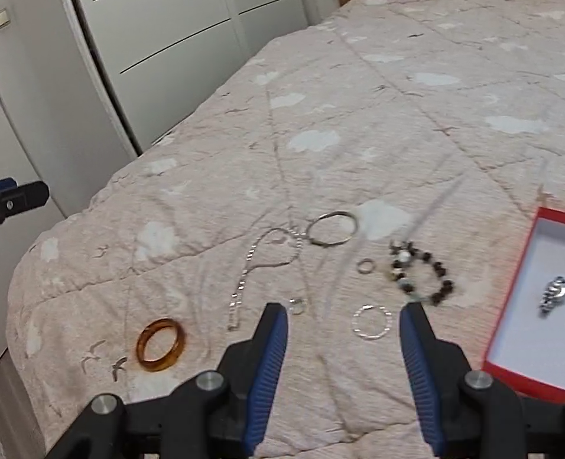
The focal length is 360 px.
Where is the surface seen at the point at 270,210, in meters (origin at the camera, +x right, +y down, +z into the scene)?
(-0.018, -0.028, 0.530)

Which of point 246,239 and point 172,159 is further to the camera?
point 172,159

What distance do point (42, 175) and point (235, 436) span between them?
179.3cm

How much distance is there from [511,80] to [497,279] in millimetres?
580

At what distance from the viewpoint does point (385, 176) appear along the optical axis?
0.504 metres

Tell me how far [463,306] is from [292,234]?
0.785ft

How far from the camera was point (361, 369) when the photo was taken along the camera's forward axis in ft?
1.020

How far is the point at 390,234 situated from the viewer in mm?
417

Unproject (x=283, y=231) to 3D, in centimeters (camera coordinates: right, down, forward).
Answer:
(0.2, 0.3, 48.7)

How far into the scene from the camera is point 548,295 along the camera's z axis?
0.281 meters

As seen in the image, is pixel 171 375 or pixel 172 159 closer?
pixel 171 375

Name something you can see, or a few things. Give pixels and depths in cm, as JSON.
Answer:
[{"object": "watch", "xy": [553, 293], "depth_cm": 27.9}]

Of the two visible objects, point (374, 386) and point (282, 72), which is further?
point (282, 72)

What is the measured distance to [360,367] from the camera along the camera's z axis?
12.28 inches

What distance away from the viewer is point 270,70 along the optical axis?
3.575ft

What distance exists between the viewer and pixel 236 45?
1.521 metres

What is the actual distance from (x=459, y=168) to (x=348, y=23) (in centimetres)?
108.8

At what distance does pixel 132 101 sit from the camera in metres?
1.177
